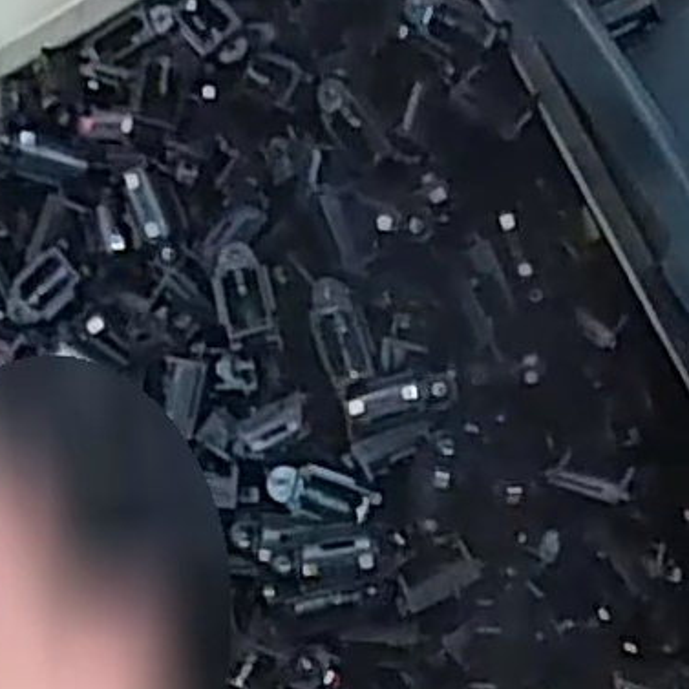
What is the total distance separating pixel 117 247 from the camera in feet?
1.39

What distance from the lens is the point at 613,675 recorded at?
40.9 cm

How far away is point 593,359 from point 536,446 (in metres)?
0.04

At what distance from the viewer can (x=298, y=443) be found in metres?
0.39

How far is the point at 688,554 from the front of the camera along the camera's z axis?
0.41 m

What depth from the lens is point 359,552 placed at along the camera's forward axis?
1.230 feet

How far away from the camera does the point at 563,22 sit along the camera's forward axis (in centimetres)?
33.8

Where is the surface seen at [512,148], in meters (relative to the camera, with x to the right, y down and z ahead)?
(0.057, -0.065, 0.420)

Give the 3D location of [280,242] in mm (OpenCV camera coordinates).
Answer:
(-21, -33, 406)

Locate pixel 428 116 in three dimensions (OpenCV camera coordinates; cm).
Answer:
(2.8, -7.6, 41.7)

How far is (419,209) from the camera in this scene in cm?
39.7

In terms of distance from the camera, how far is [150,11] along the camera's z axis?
17.71 inches

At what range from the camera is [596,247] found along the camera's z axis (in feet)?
1.37
